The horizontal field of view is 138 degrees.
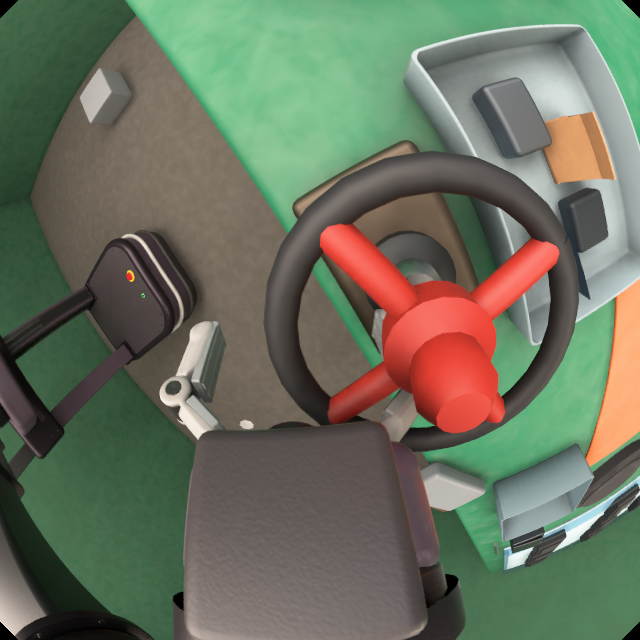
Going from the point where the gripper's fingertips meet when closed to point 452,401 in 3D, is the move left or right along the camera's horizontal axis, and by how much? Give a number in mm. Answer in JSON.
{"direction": "right", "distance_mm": 35}

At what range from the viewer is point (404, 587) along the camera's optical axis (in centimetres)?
1.9

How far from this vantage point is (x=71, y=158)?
2.874 feet

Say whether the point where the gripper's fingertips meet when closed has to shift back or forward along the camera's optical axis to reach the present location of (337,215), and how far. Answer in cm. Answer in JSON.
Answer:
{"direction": "back", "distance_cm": 6.5}

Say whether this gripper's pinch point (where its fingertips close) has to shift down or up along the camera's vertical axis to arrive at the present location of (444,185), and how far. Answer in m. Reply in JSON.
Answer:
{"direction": "up", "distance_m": 0.032}

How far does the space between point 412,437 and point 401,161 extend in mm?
87

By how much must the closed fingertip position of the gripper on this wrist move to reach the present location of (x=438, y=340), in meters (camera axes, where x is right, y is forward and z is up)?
(0.036, -0.065, -0.002)

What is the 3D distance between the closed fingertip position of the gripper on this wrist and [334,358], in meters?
1.09

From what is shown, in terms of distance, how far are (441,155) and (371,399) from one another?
0.223 feet

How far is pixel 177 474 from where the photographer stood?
1545 millimetres

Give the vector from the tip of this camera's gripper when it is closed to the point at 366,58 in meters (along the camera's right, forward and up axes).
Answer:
(0.044, 0.003, 0.192)

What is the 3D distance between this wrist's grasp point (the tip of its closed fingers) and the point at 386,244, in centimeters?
5.3

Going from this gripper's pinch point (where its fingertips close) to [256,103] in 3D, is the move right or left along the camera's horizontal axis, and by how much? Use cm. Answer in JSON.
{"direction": "left", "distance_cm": 3.8}

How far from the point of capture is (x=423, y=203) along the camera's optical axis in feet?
0.35

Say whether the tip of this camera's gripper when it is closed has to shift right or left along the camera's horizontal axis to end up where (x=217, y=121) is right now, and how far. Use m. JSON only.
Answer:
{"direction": "left", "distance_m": 0.073}

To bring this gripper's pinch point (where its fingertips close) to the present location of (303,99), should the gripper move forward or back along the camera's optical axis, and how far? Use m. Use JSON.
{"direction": "forward", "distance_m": 0.026}

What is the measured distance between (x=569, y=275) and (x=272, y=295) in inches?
3.22

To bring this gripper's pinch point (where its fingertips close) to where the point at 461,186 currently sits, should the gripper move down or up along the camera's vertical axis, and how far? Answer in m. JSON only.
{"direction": "up", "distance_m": 0.032}

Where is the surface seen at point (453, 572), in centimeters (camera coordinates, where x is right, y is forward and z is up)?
(98.3, 113.1, -185.8)

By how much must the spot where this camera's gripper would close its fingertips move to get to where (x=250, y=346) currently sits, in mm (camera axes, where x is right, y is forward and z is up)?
(-325, 1126, -125)
